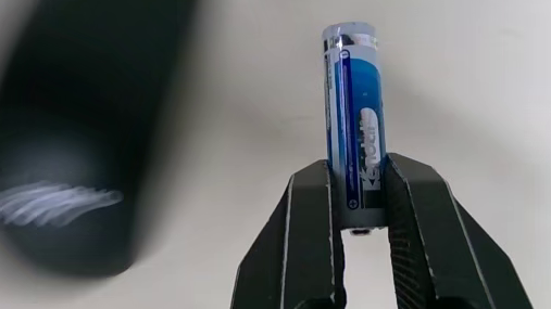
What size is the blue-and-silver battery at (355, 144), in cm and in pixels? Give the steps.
Physical span ~ 4.6 cm
Opposite edges: (350, 22), (360, 229)
Span in pixels = sqrt((360 - 350)**2 + (229 - 22)**2) = 207 px
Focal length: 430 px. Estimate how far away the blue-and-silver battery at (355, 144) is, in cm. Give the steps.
Distance = focal length * physical span / span in pixels = 430 * 4.6 / 207 = 9.6 cm
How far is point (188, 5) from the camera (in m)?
0.147
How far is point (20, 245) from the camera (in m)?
0.106
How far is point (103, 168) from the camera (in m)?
0.121
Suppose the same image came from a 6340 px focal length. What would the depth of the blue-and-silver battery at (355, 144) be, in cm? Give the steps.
Distance = focal length * physical span / span in pixels = 6340 * 4.6 / 207 = 140.9 cm
